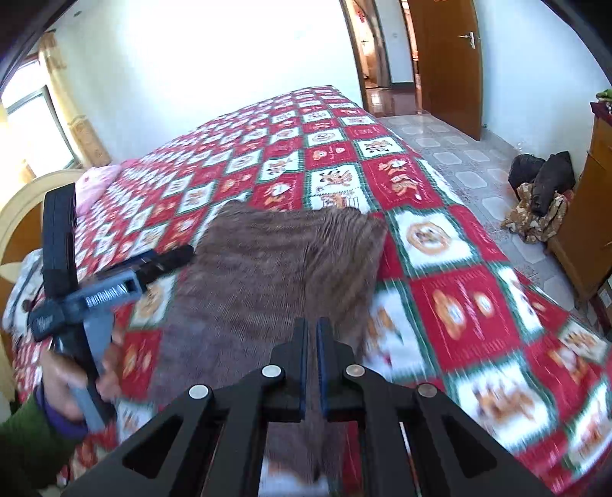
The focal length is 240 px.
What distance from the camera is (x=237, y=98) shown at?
1676 mm

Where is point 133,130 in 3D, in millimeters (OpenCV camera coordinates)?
(-1757, -1333, 1571)

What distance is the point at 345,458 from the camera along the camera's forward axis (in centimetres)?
12.6

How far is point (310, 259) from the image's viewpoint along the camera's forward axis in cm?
22.7

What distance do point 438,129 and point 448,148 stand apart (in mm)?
480

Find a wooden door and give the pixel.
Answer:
[448,57]

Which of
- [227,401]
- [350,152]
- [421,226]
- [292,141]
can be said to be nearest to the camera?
[227,401]

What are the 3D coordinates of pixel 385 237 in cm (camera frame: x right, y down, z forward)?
(7.8, -2.7, 23.2)

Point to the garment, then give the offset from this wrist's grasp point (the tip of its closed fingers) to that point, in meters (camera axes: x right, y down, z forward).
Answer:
(268, 275), offset (-0.041, -0.024, 0.100)

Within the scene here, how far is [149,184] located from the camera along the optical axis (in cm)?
63.8

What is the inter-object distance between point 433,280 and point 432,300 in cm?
2.1

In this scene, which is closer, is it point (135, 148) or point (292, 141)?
point (292, 141)

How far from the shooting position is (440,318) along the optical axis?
0.173 m

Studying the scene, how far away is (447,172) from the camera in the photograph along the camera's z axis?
4.063 feet

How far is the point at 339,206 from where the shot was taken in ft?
0.977

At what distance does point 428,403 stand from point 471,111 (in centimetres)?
227.5

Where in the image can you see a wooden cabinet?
(589, 214)

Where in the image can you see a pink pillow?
[96, 180]

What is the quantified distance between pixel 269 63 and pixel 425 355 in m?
2.299

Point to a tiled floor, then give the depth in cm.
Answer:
(478,164), 122.5 cm

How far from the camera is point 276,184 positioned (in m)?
0.366

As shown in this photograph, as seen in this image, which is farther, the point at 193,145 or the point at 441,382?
the point at 193,145
